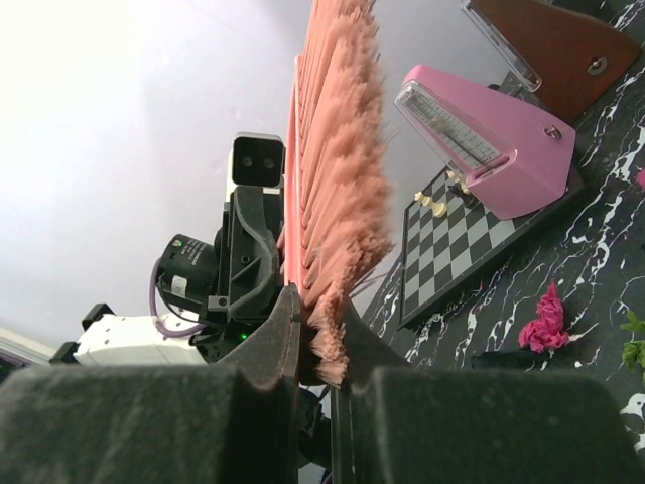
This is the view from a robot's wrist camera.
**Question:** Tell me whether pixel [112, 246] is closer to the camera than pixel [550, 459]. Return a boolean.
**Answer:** False

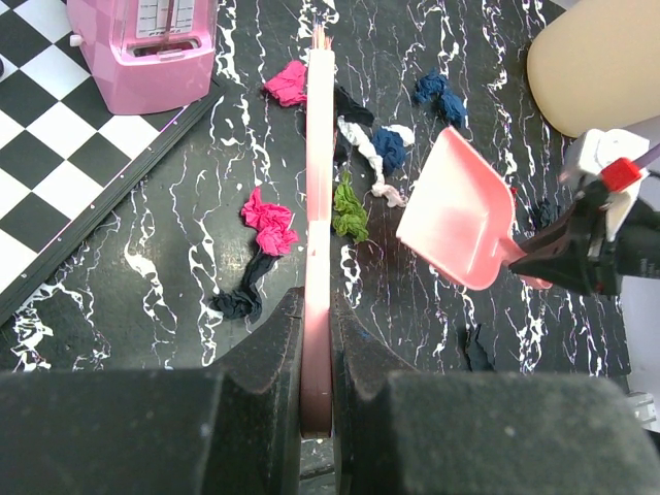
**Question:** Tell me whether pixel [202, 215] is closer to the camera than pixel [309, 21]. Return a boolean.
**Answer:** True

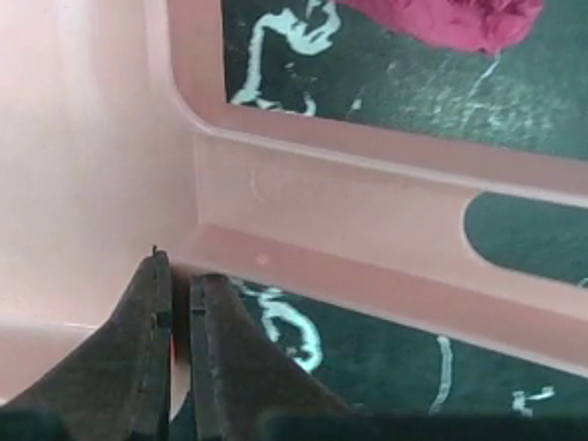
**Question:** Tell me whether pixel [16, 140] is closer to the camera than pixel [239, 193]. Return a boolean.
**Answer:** False

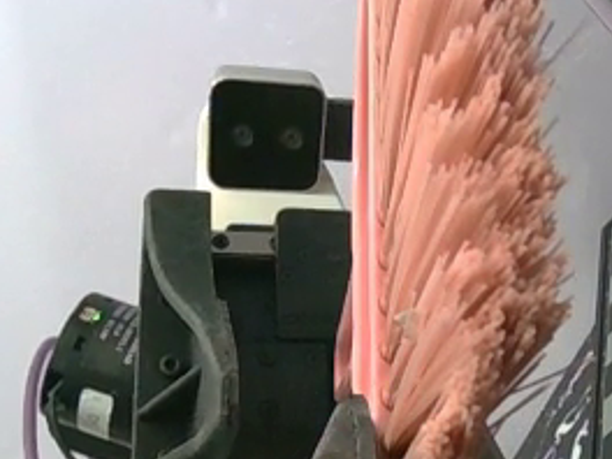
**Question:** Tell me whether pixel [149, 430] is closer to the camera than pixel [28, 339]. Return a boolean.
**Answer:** True

